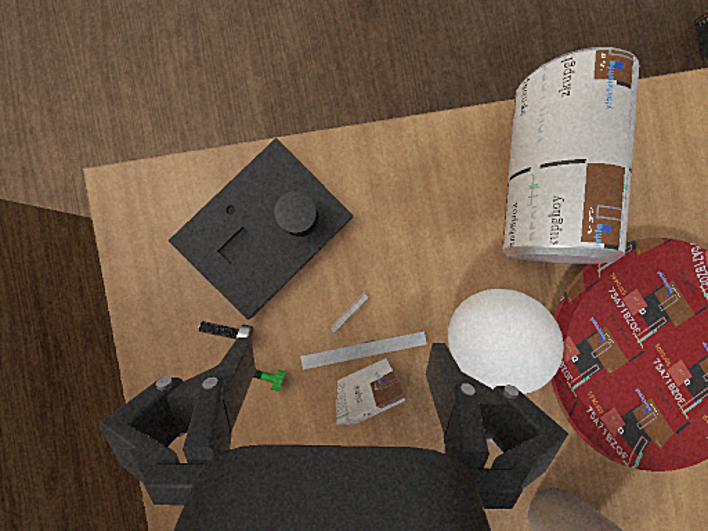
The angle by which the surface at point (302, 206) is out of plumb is 90°.
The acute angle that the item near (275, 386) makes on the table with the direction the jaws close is 15°.
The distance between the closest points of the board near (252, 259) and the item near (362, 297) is 4.5 centimeters.
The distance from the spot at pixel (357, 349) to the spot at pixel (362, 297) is 3.8 centimeters.
